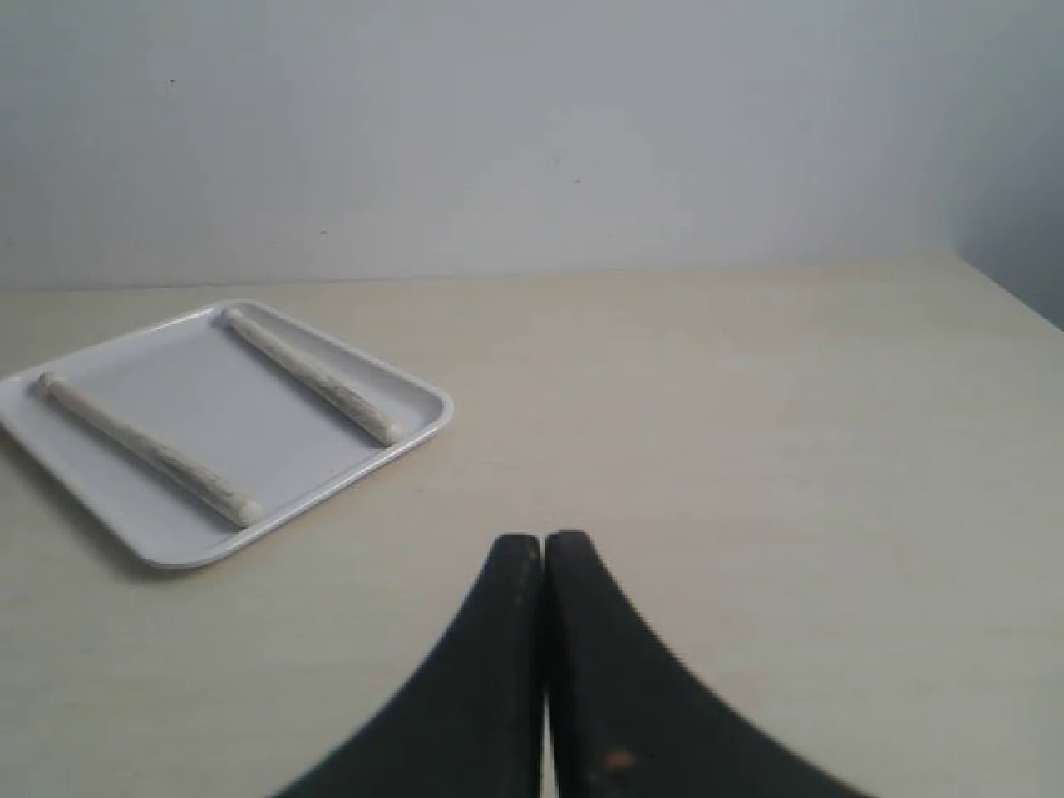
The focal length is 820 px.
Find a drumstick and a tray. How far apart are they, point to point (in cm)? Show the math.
Drumstick: at (160, 456), depth ~ 45.8 cm
Tray: at (178, 378), depth ~ 54.5 cm
Offset across the image ~ 5.0 cm
Depth offset = 54.5 - 45.8 = 8.7 cm
Straight-line distance = sqrt(offset across the image**2 + depth offset**2) = sqrt(5.0**2 + 8.7**2) = 10.0 cm
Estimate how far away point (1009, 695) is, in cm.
32.7
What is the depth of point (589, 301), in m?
0.653
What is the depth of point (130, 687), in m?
0.335
